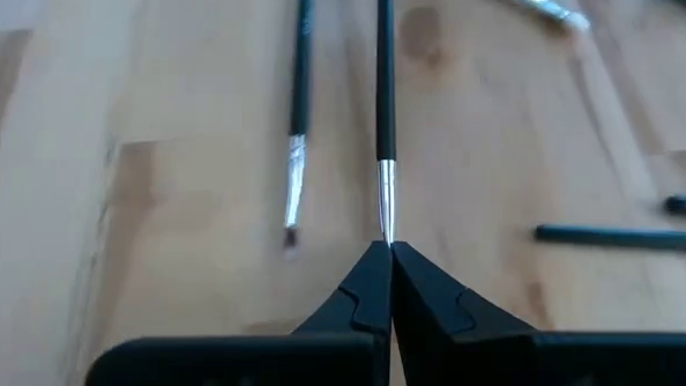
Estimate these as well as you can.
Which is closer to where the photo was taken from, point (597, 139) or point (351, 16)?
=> Point (597, 139)
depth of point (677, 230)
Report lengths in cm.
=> About 11.0 centimeters
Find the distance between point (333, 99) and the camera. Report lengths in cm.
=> About 13.3 centimeters
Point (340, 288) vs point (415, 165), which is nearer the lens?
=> Point (340, 288)
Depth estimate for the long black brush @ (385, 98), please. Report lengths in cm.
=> About 12.8 centimeters
